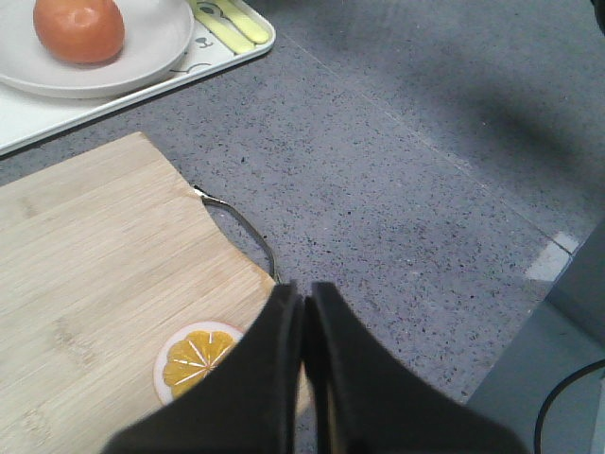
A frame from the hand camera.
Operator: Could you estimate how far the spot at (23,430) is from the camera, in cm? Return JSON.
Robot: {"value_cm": 23.8}
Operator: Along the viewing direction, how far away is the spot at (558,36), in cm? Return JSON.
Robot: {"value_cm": 60.8}
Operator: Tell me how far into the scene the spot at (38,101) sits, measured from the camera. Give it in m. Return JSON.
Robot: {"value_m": 0.388}
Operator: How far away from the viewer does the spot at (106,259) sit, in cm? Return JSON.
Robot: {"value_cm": 30.2}
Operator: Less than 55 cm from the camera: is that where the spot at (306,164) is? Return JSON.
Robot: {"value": true}
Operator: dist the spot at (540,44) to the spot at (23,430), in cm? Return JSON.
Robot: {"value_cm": 64.6}
